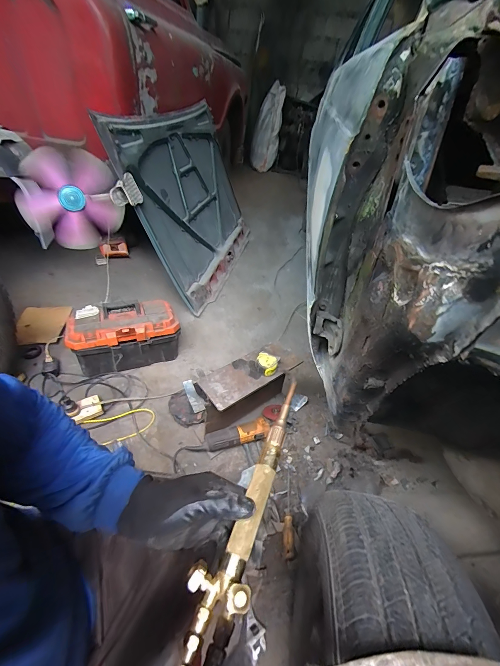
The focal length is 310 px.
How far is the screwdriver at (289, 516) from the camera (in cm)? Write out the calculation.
Edge pixels: (287, 470), (290, 560)
Physical size across the line of sight ~ 24.8 cm
Apparent size = sqrt((290 - 287)**2 + (560 - 470)**2) = 90 px
Distance = focal length * physical size / apparent size = 310 * 24.8 / 90 = 85.4 cm
